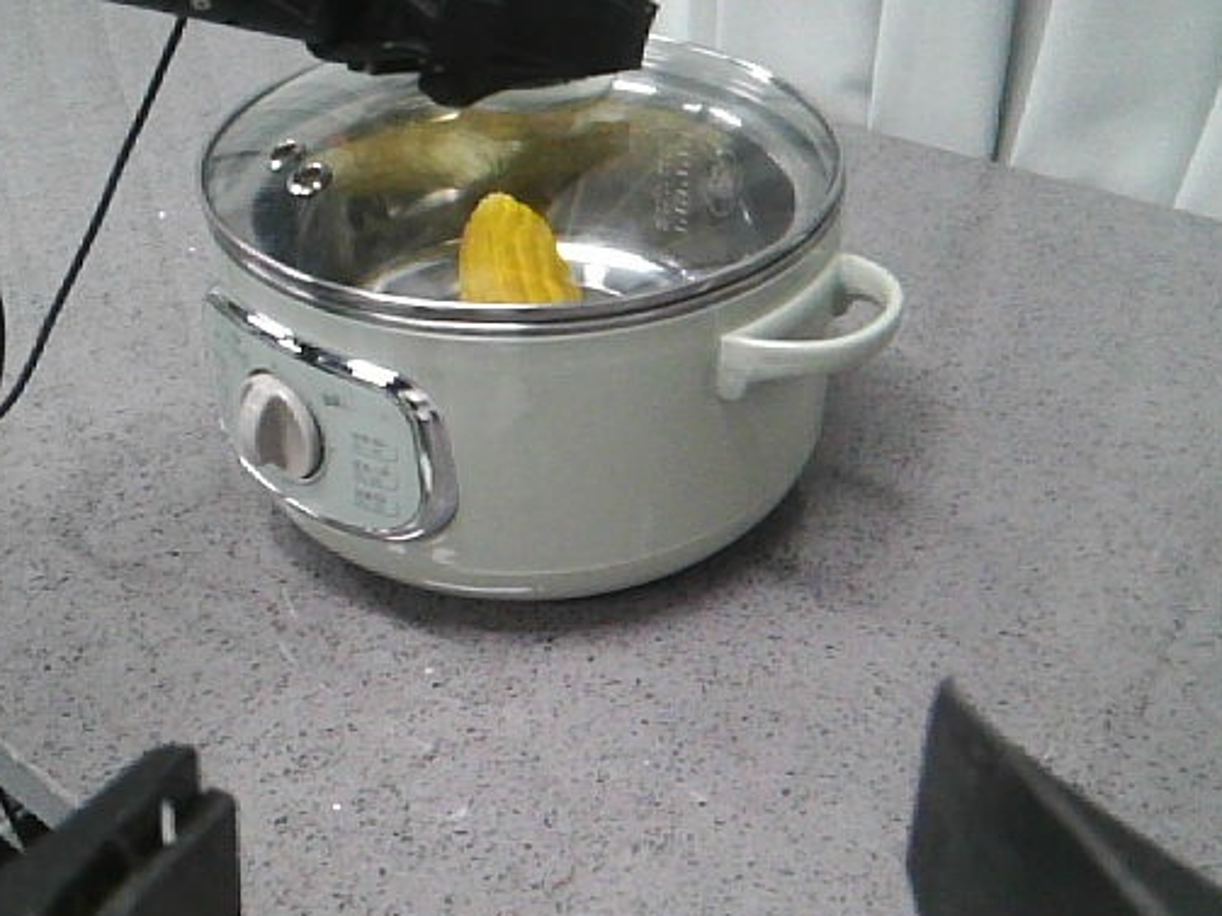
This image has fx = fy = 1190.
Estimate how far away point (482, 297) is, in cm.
46.9
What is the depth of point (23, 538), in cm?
49.8
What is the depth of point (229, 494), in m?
0.517
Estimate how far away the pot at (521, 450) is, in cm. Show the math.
True span: about 24.1 cm
Edges: (209, 349), (900, 298)
Span in pixels = sqrt((900 - 209)^2 + (349 - 298)^2) = 693 px
Depth = focal length * true span / span in pixels = 1190 * 24.1 / 693 = 41.4 cm
